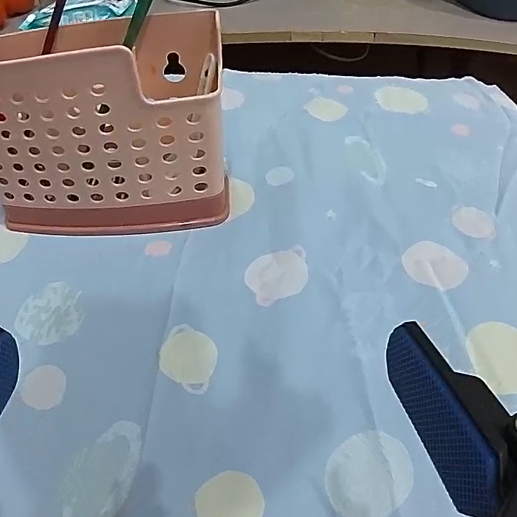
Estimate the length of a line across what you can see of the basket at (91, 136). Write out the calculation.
True size ~ 16.0 cm
Edges: (80, 23), (104, 233)
Apparent size = sqrt((104 - 80)**2 + (233 - 23)**2) = 211 px
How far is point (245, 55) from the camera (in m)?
0.621
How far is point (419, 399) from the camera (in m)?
0.089
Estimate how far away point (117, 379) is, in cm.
25.1
